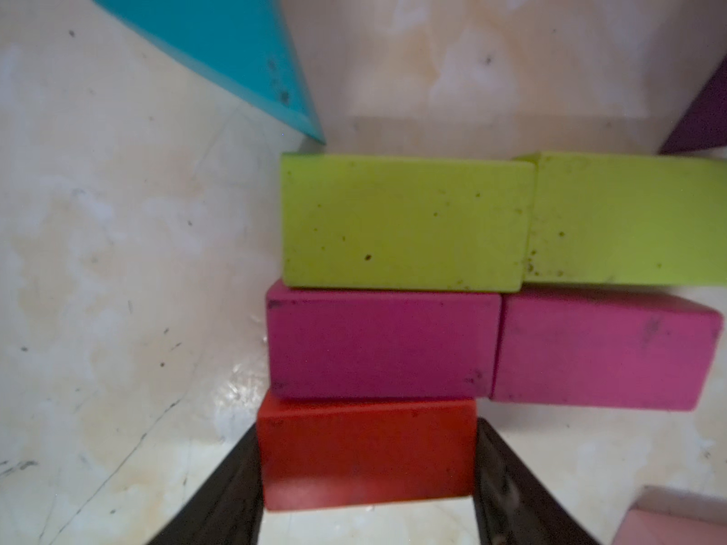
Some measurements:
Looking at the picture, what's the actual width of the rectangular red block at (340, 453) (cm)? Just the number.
2.9
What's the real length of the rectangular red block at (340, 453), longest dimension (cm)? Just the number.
6.0
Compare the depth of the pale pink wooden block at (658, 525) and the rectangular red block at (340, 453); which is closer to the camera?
rectangular red block
